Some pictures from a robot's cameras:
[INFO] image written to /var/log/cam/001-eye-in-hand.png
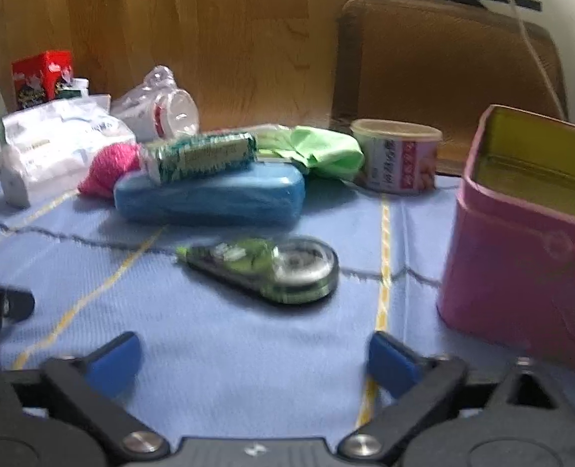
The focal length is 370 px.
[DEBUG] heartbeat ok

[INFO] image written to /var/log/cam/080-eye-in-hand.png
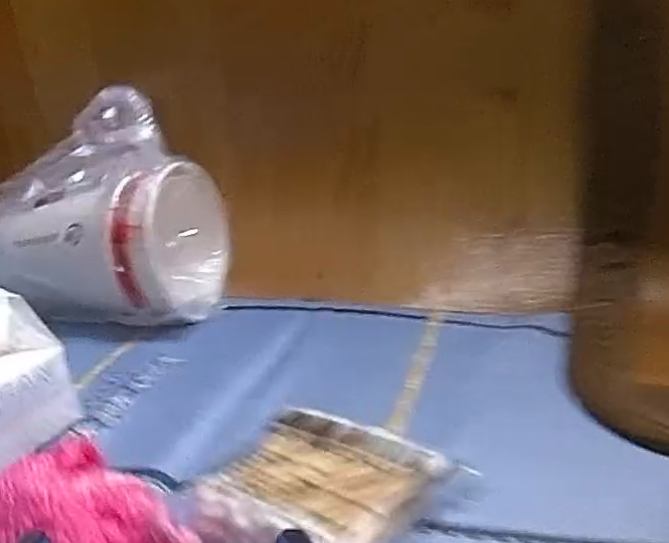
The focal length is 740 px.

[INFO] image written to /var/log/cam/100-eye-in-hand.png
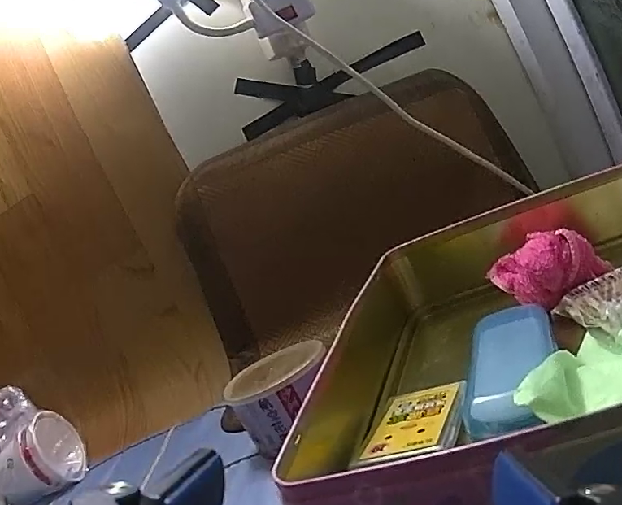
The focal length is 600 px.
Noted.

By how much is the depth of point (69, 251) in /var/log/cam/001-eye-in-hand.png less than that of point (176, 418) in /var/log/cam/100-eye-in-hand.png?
42.5 centimetres
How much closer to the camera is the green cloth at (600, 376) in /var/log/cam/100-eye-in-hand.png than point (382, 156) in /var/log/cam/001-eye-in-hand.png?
4.9 centimetres
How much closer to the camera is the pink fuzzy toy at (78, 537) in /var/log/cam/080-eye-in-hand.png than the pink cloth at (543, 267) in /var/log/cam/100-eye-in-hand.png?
20.0 centimetres
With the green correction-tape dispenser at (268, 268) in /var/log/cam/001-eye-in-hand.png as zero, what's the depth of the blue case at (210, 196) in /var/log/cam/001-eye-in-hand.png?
5.9 centimetres
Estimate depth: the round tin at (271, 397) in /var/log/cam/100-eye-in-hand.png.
40.8 centimetres
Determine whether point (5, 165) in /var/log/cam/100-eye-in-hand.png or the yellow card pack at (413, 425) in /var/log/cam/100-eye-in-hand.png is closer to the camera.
The yellow card pack at (413, 425) in /var/log/cam/100-eye-in-hand.png
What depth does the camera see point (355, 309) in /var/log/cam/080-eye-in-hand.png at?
40.0 centimetres
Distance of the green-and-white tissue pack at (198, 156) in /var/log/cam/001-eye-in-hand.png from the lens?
23.6 centimetres
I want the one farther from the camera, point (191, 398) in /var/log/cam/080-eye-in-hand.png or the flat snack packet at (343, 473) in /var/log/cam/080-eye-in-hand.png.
Point (191, 398) in /var/log/cam/080-eye-in-hand.png
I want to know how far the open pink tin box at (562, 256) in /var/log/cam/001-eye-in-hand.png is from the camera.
12.1 centimetres
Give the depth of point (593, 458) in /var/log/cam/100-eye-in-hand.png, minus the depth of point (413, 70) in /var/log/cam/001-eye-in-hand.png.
-28.7 centimetres
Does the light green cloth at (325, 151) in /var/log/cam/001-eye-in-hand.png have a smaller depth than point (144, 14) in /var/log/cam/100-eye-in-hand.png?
Yes
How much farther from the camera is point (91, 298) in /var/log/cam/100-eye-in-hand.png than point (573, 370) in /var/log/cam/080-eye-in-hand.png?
34.6 centimetres
